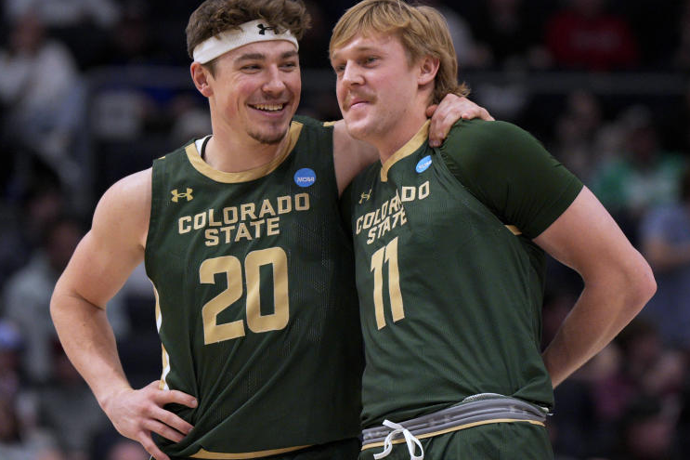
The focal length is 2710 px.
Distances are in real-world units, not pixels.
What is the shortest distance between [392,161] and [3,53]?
14.8 metres

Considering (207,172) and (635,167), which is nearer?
(207,172)

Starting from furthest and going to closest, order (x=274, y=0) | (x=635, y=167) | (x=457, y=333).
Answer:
1. (x=635, y=167)
2. (x=274, y=0)
3. (x=457, y=333)

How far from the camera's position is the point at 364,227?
28.1 feet

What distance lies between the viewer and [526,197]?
26.0 ft

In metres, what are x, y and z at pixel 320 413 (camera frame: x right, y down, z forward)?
(-0.08, 0.60, 8.88)

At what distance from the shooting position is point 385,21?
27.5ft

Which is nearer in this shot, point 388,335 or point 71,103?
point 388,335

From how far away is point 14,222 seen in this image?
2331cm

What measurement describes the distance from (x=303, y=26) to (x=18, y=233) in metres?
11.8

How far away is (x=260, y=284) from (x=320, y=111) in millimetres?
11641

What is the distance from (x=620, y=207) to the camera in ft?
69.3

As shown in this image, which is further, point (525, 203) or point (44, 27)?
point (44, 27)

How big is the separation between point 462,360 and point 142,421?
159 centimetres

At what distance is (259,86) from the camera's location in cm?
905

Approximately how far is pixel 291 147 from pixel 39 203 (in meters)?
11.4

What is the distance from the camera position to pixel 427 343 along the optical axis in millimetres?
7864

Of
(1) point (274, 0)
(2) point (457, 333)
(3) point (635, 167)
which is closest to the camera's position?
(2) point (457, 333)

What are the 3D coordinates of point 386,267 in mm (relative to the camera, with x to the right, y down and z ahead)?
(127, 112, 8192)

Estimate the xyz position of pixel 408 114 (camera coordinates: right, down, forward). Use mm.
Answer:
(199, -362, 8510)

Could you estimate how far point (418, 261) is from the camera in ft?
26.3

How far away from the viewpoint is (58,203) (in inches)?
816

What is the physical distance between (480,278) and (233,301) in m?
1.33
